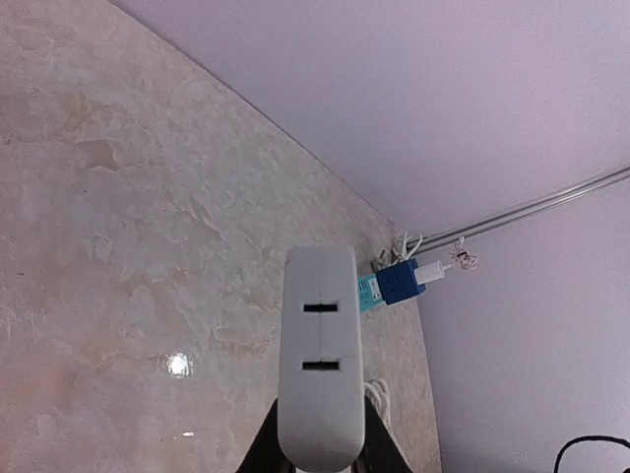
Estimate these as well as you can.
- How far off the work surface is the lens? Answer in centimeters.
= 23.4
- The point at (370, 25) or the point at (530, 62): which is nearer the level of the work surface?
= point at (370, 25)
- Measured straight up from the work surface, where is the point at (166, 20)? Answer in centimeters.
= 1.6
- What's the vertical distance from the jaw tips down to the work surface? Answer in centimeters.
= 17.5
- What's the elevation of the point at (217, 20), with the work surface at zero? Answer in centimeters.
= 5.9
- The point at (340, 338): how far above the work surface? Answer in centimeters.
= 20.1
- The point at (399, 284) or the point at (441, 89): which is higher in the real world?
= point at (441, 89)
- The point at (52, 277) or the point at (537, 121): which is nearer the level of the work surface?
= point at (52, 277)
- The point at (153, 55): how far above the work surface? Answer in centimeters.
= 0.0
